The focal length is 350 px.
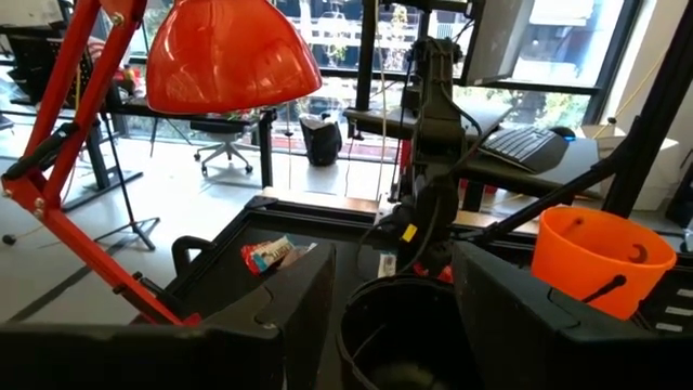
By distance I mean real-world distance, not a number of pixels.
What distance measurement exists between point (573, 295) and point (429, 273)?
21.7cm

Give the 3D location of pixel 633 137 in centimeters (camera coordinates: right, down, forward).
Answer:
(47.7, -10.3, 58.1)

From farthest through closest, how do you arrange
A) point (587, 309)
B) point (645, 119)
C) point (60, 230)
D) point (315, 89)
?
point (645, 119) → point (60, 230) → point (315, 89) → point (587, 309)

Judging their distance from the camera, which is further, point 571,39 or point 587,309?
point 571,39

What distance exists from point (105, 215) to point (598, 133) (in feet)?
12.130

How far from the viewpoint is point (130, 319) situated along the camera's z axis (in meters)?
1.572

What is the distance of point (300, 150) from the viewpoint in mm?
3600

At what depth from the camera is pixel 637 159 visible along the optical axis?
58.7 cm

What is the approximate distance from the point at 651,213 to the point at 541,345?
12.024ft

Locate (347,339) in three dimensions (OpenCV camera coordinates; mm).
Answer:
(-3, 150, 372)

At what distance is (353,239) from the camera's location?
0.724 meters

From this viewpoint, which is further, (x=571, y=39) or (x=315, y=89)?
(x=571, y=39)

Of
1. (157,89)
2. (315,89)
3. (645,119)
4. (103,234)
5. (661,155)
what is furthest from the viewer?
(661,155)

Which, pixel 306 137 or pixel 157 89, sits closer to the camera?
pixel 157 89

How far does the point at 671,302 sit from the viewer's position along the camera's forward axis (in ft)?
2.203

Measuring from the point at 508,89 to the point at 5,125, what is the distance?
186.42 inches

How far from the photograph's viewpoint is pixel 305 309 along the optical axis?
0.072 meters

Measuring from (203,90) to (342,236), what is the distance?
54.3cm

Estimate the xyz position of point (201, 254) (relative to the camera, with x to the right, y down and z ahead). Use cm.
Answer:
(-26.5, 10.0, 62.6)

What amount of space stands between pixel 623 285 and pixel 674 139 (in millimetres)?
3158

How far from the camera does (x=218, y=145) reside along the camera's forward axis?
3.360 meters

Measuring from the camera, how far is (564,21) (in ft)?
9.568

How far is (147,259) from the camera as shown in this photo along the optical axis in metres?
1.969
